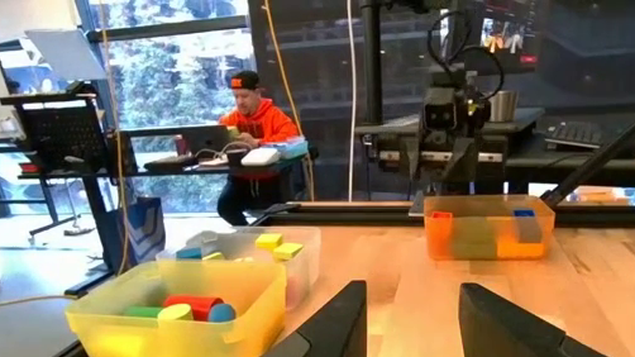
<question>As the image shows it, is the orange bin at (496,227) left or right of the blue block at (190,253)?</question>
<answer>right</answer>
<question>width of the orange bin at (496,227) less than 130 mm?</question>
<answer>no</answer>
